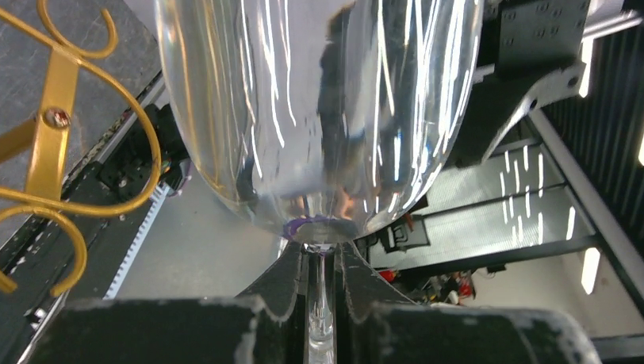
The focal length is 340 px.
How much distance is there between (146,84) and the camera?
2.168 feet

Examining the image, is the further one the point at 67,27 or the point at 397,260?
the point at 397,260

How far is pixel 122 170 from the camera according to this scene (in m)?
0.544

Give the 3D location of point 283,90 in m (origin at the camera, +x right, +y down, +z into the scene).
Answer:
(-0.009, -0.020, 0.076)

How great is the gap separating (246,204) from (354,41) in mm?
50

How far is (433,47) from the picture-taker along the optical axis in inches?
2.88

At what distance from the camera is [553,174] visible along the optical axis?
159.94 inches

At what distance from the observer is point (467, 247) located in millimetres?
4138

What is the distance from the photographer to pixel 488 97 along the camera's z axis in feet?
0.635

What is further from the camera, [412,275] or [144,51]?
[412,275]

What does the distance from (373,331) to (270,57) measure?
6.0 centimetres

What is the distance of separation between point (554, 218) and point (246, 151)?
4.658 m

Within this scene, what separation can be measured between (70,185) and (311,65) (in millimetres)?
532

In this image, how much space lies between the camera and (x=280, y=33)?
70mm

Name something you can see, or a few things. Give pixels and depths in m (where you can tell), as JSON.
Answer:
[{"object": "stem", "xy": [320, 297]}, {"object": "bowl", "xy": [318, 111], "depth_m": 0.079}]

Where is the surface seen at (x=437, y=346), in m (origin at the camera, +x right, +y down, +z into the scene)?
(0.010, 0.015, 0.030)

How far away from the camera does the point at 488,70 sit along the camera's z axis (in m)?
0.220

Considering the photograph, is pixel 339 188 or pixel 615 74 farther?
pixel 615 74
